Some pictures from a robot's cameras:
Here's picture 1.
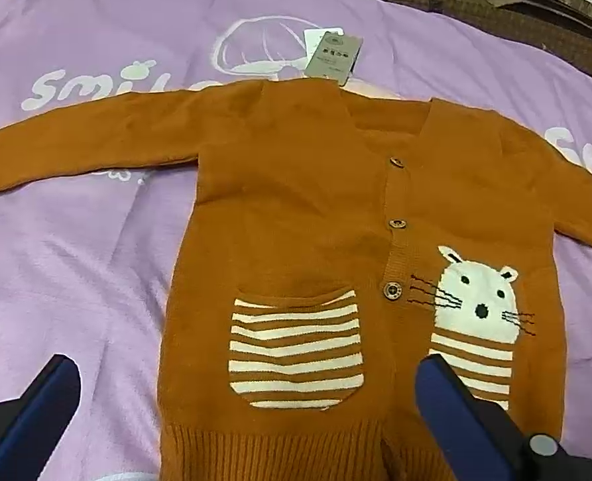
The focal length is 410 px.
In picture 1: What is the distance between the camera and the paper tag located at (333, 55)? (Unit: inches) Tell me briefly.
Looks like 17.7 inches.
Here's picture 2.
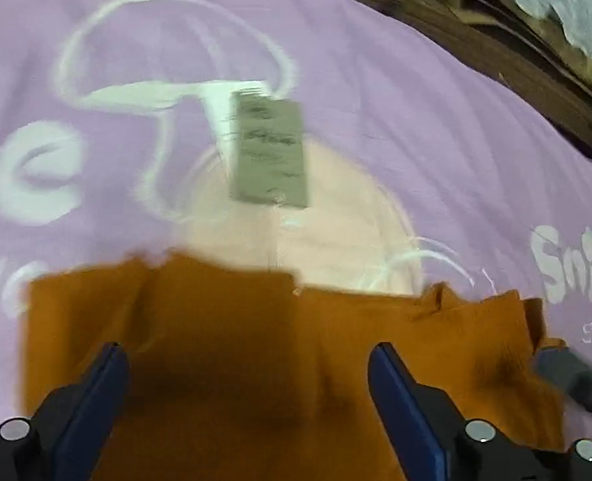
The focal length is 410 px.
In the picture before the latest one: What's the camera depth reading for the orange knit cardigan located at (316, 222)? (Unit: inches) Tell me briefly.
12.0 inches from the camera.
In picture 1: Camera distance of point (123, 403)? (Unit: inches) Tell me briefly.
Around 8.7 inches.
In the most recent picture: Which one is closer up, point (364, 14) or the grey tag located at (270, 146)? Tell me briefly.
Closer: the grey tag located at (270, 146)
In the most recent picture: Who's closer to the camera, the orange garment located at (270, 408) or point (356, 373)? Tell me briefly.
It looks like the orange garment located at (270, 408) is nearer.
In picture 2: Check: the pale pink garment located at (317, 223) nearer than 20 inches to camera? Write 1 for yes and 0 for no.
1
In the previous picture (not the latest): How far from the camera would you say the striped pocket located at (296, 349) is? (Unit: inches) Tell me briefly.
The depth is 9.8 inches.
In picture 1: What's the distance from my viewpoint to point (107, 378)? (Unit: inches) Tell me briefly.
Around 8.9 inches.
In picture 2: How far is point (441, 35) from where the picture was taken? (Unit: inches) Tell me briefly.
Point (441, 35) sits about 20.1 inches away.
